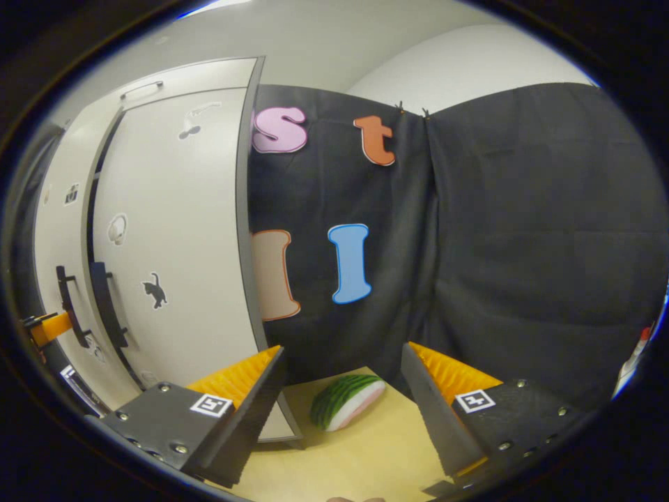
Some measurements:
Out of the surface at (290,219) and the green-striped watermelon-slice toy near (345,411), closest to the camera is the green-striped watermelon-slice toy near (345,411).
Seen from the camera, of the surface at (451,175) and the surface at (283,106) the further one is the surface at (451,175).
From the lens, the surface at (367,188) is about 76.2 cm away.
